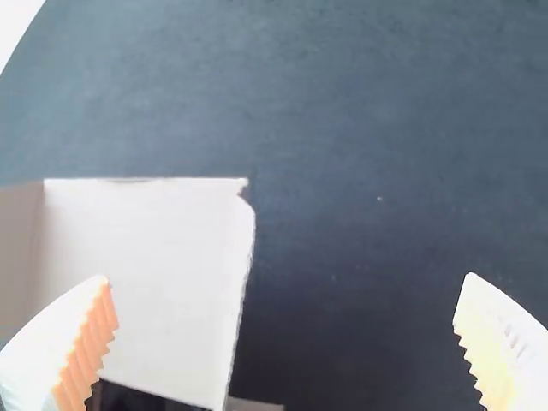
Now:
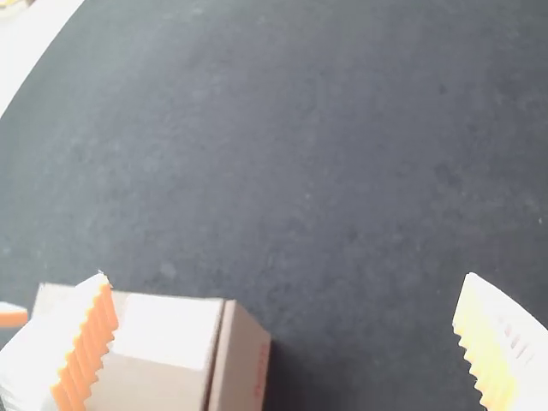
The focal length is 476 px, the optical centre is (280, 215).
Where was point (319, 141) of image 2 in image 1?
[395, 120]
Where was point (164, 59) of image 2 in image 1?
out of view
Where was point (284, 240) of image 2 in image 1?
[351, 250]
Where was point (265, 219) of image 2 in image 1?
[328, 219]
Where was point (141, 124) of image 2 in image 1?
[173, 75]
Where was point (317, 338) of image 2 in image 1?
[383, 378]
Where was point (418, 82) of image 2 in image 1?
[508, 57]
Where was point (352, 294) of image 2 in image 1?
[427, 328]
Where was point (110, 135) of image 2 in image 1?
[135, 86]
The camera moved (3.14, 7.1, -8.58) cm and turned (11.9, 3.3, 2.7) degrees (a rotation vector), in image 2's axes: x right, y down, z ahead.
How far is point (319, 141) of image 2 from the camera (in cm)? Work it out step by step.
Match in image 1: (395, 120)
Lens distortion: too large to triangulate
Depth by eye ≈ 46.8 cm
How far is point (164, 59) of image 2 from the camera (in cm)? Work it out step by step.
Match in image 1: out of view, so can't triangulate
Depth by eye ≈ 62.6 cm
